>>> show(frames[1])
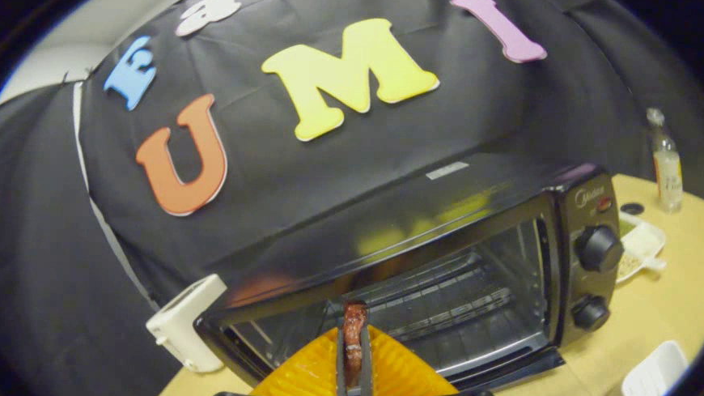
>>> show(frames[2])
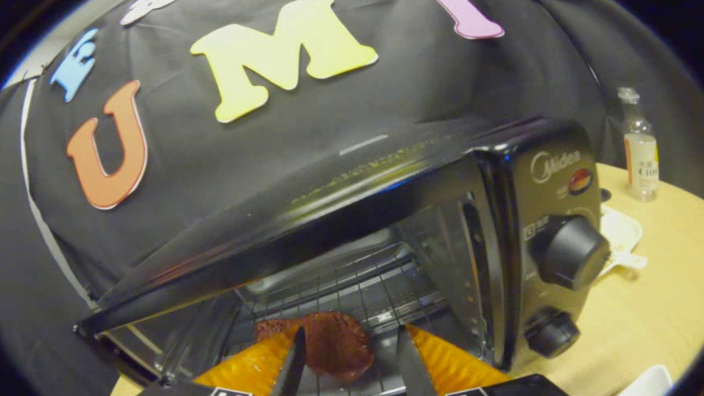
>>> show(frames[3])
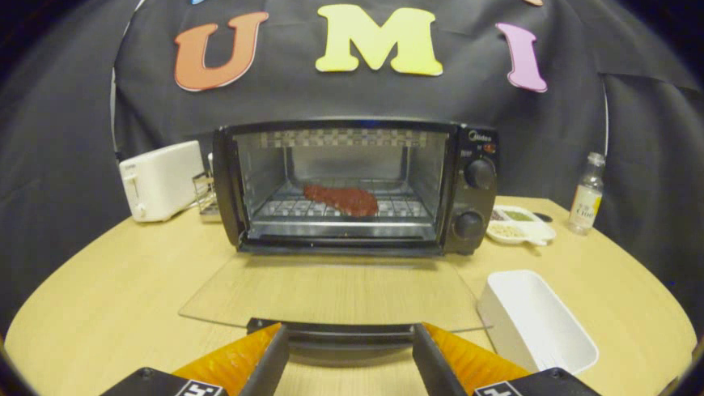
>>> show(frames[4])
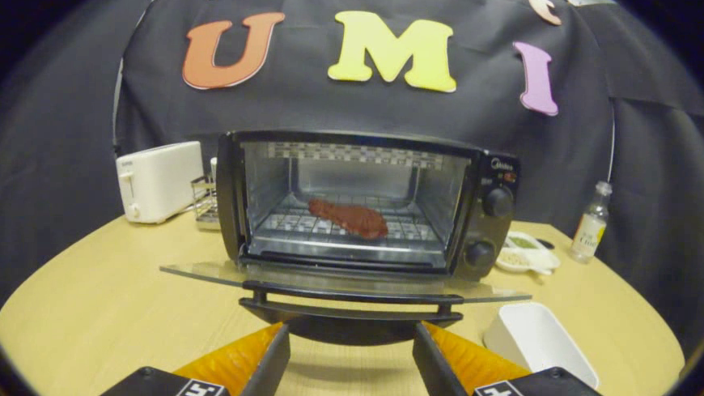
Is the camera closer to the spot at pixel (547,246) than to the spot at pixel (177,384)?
no

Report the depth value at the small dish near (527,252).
39.5 cm

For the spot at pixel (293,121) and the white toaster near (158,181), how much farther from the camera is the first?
24.1 cm

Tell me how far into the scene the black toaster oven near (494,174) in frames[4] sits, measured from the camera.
25.8 cm

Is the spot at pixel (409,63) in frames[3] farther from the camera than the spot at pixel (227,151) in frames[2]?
yes

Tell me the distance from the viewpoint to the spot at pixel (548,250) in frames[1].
14.7 cm

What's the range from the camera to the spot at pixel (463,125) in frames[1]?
52.6 cm

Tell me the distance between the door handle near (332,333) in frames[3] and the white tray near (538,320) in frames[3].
20.7 cm

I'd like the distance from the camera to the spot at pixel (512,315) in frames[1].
21.3 cm

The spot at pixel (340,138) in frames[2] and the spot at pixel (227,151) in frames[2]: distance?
22.5 cm

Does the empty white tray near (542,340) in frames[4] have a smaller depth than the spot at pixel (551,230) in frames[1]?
no

